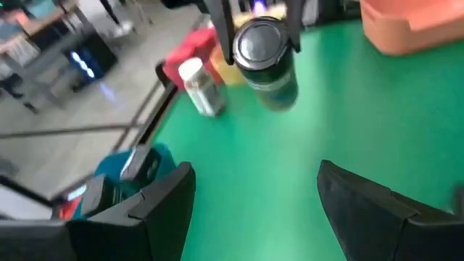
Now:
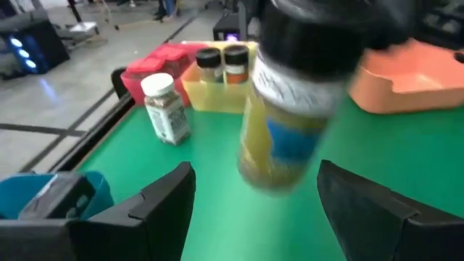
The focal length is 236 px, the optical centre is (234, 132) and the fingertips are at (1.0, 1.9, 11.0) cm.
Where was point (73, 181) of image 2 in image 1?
[146, 153]
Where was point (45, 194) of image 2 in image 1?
[131, 162]
